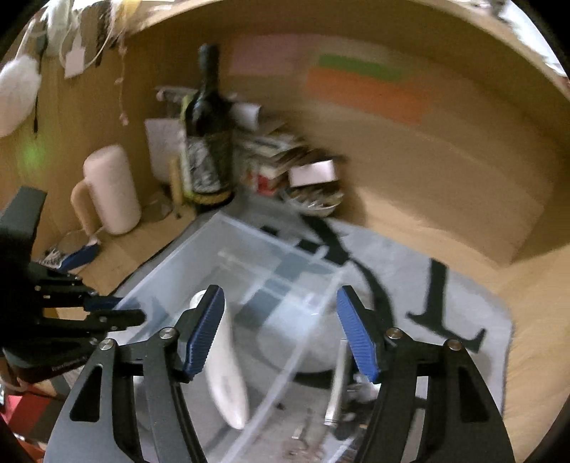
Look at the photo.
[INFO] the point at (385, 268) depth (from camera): 0.321 m.
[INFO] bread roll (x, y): Not in the image.
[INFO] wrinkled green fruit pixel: Wrinkled green fruit not visible.
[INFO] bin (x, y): (221, 232)
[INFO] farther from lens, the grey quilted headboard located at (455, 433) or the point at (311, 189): Not in the image.
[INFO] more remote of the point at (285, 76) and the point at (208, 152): The point at (285, 76).
